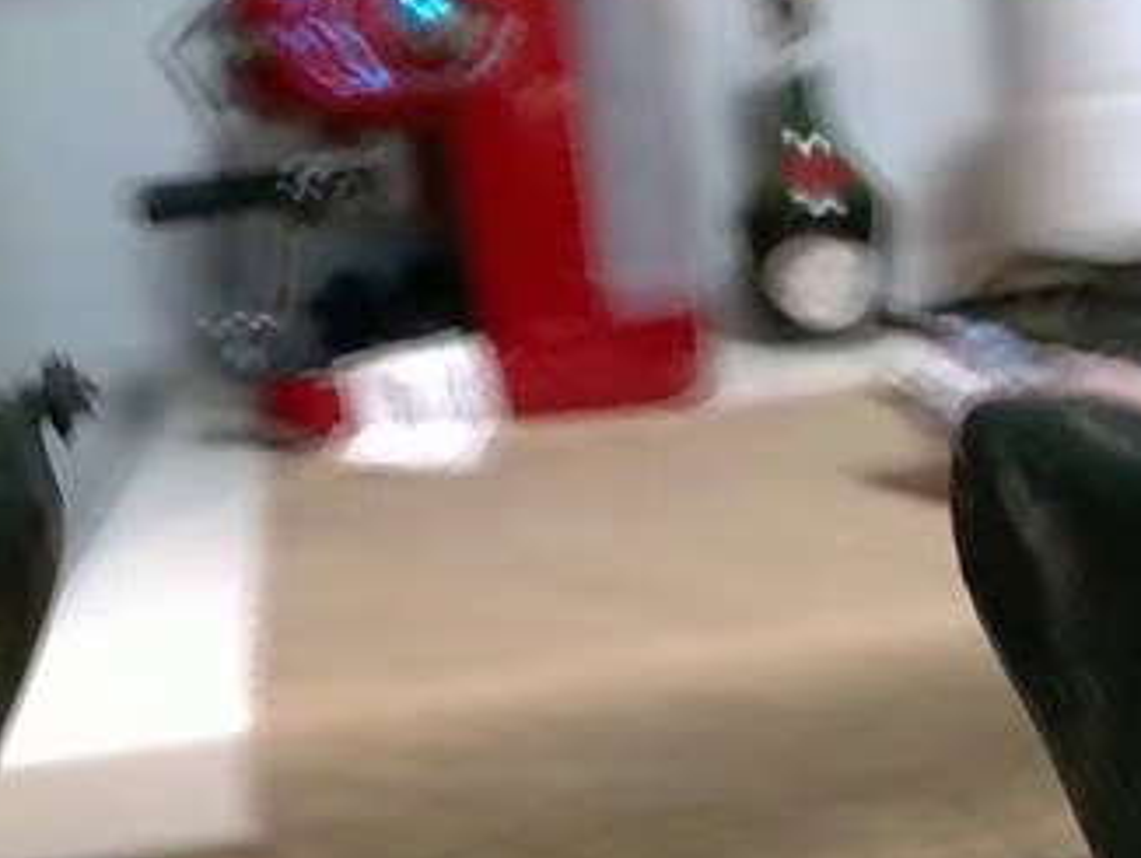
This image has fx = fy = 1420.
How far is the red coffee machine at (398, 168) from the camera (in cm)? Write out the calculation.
Physical size: about 30.9 cm
Edges: (143, 191), (684, 144)
Size in pixels = sqrt((684 - 143)^2 + (191 - 144)^2) = 543 px
Distance from the camera = focal length * physical size / size in pixels = 1420 * 30.9 / 543 = 80.8 cm
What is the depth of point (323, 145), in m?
0.828
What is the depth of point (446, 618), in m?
0.485
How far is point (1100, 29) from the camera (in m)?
0.774
